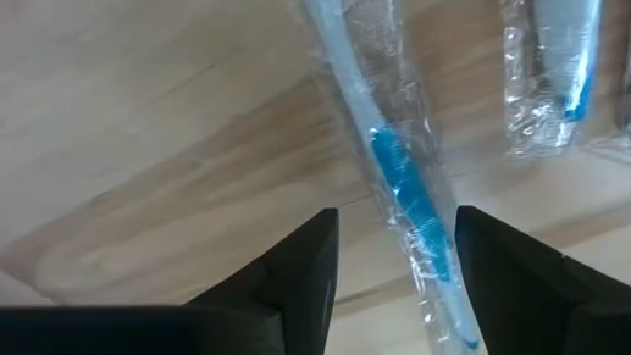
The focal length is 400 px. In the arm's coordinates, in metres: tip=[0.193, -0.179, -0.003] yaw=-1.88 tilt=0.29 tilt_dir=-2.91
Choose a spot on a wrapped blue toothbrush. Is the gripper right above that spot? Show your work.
Wrapped blue toothbrush: at (386, 136)
Spot straight below the gripper: (401, 216)
Error right in the picture ≈ -0.004 m
Error up in the picture ≈ 0.025 m
Picture right, in the arm's axes = (cos(yaw), sin(yaw)) = (cos(-1.88), sin(-1.88)) = (-0.304, -0.953)
Picture up, in the arm's axes = (-sin(yaw), cos(yaw)) = (0.953, -0.304)
Move = error right × picture right + error up × picture up = -0.004 × (-0.304, -0.953) + 0.025 × (0.953, -0.304) = (0.025, -0.004) m
Goal = tip + move = (0.193, -0.179) + (0.025, -0.004) = (0.218, -0.183) m
Distance to move = √(0.025² + (-0.004)²) = 0.025 m
Lined up (within 0.02 m)? 0.025 ≥ 0.02, so no
